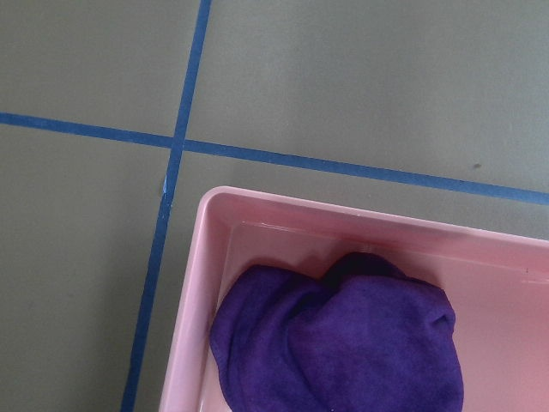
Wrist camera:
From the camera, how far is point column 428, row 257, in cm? 33.3 cm
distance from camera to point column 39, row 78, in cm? 35.2 cm
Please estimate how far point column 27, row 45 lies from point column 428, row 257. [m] 0.400 m
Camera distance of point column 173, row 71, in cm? 35.5 cm
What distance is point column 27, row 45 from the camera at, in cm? 35.6 cm
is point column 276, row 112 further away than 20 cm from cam yes
